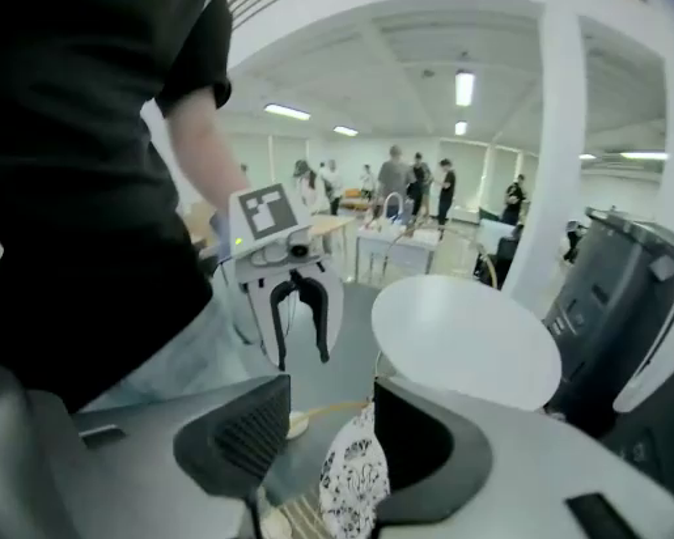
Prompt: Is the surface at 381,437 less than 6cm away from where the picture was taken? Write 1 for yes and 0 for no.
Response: 0

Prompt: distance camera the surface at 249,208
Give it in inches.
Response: Estimated at 7in.

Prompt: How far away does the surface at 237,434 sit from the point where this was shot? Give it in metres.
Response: It's roughly 0.06m from the lens.

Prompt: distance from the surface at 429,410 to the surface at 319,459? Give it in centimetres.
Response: Roughly 94cm.

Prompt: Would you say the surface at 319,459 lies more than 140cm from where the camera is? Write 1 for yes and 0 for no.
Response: 0

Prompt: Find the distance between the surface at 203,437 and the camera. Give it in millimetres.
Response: The surface at 203,437 sits about 42mm away.

